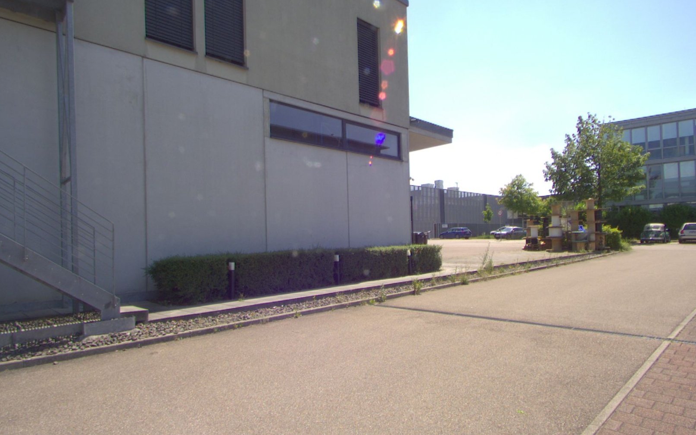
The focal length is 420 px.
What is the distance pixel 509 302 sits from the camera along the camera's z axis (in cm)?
854

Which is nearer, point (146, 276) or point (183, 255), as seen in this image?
point (146, 276)

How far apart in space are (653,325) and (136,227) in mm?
9216

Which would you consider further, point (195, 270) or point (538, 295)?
point (538, 295)

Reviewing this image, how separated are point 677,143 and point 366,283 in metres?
41.9

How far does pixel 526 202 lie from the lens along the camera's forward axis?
44.8m

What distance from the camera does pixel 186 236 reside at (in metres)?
9.28

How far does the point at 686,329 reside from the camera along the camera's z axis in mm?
5929

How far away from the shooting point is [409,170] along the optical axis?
14902mm

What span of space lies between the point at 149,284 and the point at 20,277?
212 centimetres

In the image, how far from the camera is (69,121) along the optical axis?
7.25 metres

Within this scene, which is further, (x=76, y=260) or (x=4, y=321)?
(x=76, y=260)

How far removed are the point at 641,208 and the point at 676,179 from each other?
5.23m

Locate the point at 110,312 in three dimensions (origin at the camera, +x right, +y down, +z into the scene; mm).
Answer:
(-3431, 1324, 6131)

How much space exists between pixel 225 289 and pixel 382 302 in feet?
11.1

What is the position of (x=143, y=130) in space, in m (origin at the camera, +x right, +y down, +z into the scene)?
(-4.18, -1.71, 8.77)

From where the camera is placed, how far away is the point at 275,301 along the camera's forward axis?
8.09 meters

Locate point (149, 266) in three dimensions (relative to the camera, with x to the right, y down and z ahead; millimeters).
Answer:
(-4014, 960, 8589)

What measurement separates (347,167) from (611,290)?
24.8ft

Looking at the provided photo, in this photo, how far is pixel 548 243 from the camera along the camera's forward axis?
26.0 meters

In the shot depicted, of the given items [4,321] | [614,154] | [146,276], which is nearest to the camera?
[4,321]

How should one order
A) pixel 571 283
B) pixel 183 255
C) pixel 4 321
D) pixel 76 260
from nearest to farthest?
1. pixel 4 321
2. pixel 76 260
3. pixel 183 255
4. pixel 571 283

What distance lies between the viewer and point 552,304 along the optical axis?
8.29 m
